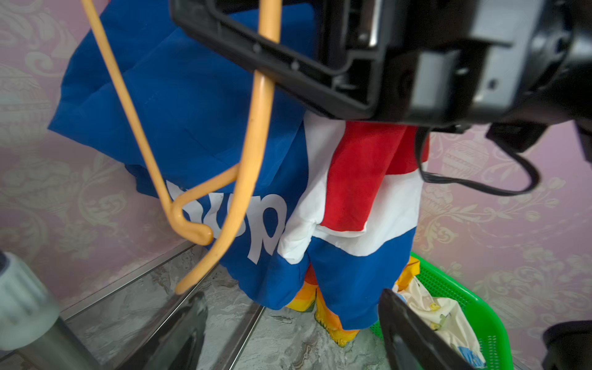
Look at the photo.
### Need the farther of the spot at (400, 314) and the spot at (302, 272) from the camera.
The spot at (302, 272)

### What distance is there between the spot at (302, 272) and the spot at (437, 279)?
About 0.545 m

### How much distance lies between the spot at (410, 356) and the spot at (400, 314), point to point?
About 0.014 m

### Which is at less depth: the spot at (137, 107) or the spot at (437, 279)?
The spot at (137, 107)

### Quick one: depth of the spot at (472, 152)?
About 0.482 m

